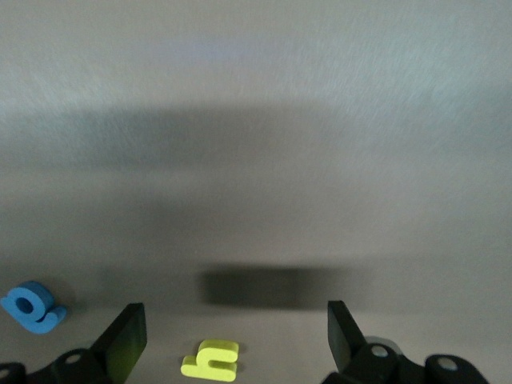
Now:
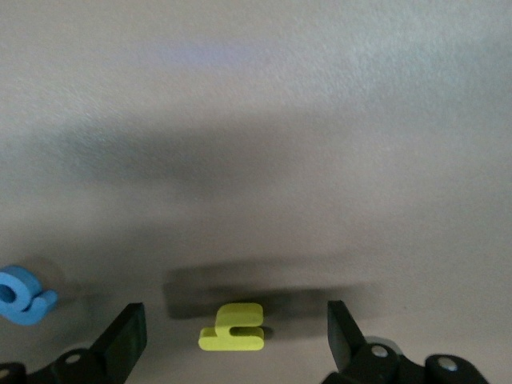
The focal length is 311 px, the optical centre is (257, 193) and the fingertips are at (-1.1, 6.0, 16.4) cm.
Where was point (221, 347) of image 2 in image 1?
[199, 375]
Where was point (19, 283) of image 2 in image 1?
[35, 297]
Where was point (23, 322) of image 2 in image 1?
[37, 330]
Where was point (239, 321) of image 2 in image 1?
[217, 356]
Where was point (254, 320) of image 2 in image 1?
[230, 357]
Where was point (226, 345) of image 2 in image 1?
[204, 374]
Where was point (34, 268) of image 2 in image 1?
[49, 286]
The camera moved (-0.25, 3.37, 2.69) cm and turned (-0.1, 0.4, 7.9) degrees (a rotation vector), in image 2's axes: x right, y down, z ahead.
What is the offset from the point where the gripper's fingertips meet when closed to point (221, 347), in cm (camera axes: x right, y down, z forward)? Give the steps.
Match in image 1: (199, 375)
Lens distortion: small
Corrected for the turn = (199, 375) rotated by (0.1, -0.4, -7.9) degrees = (222, 381)
Shift in y = 381 − 347 = 34 px
Pixels from centre = 381 − 193 = 188 px
Depth = (focal length × move down − pixels from centre × move ahead) ÷ shift = (311 × 3.37 − 188 × 2.69) ÷ 34 = (1048.07 − 505.72) ÷ 34 = 542.35 ÷ 34 = 16.0 cm
Right of the camera = (x − centre x) × depth ÷ focal length = (221 − 257) × 16.0 ÷ 311 = -1.9 cm
Down from the camera = (y − centre y) × depth ÷ focal length = (347 − 193) × 16.0 ÷ 311 = 7.9 cm
Offset = (right, down, depth) − fingertips = (-1.9, 7.9, 16.0) − (-1.1, 6.0, 16.4) = (-0.8, 1.9, -0.4) cm
Between the fingers? no
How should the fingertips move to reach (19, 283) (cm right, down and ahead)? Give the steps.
Match in image 1: (35, 297)
Lens distortion: small
Corrected for the turn = (35, 297) rotated by (0.1, -0.4, -7.9) degrees = (48, 327)
Shift in y = 327 − 283 = 44 px
Pixels from centre = 327 − 193 = 134 px
Depth = (focal length × move down − pixels from centre × move ahead) ÷ shift = (311 × 3.37 − 134 × 2.69) ÷ 44 = (1048.07 − 360.46) ÷ 44 = 687.61 ÷ 44 = 15.6 cm
Right of the camera ≈ -12.1 cm
Down from the camera ≈ 4.6 cm
Offset = (right, down, depth) − fingertips = (-12.1, 4.6, 15.6) − (-1.1, 6.0, 16.4) = (-11.0, -1.4, -0.8) cm
Between the fingers? no
